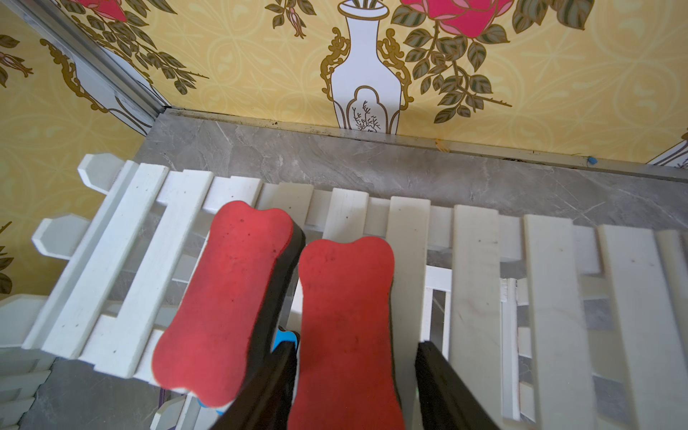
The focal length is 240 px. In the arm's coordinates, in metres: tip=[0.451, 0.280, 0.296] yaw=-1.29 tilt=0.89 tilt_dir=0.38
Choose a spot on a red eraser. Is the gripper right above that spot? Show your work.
Red eraser: pixel (211, 351)
Going straight down, the gripper lands at: (352, 354)
Gap right in the image ≈ -0.048 m
Gap up in the image ≈ 0.001 m
Image right, in the arm's axes = (cos(yaw), sin(yaw)) = (cos(-1.29), sin(-1.29)) = (0.277, -0.961)
Image up, in the arm's axes = (-sin(yaw), cos(yaw)) = (0.961, 0.277)
Move = gap right × image right + gap up × image up = -0.048 × (0.277, -0.961) + 0.001 × (0.961, 0.277) = (-0.012, 0.046) m
Goal = tip + move = (0.451, 0.280) + (-0.012, 0.046) = (0.439, 0.326) m
Distance to move = √((-0.012)² + 0.046²) = 0.048 m
Lined up (within 0.02 m)? 0.048 ≥ 0.02, so no
